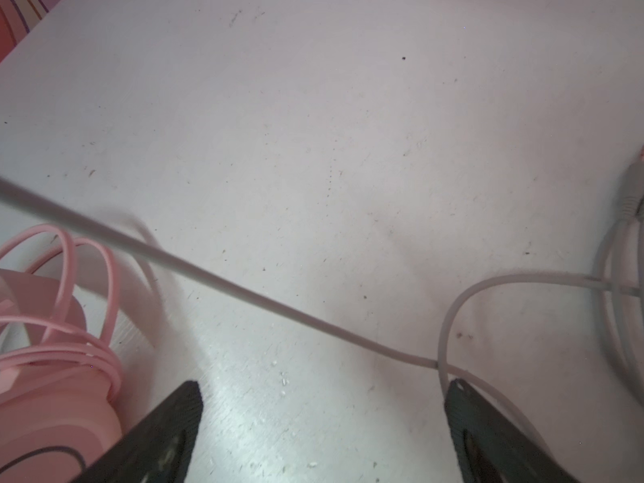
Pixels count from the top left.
1. In this wrist-cam shot, is the pink headphones near (15, 376) on the left or the right side of the fingers?
left
2. How far forward is the pink headphones near (15, 376), measured from the fingertips along where the gripper points?
0.028 m
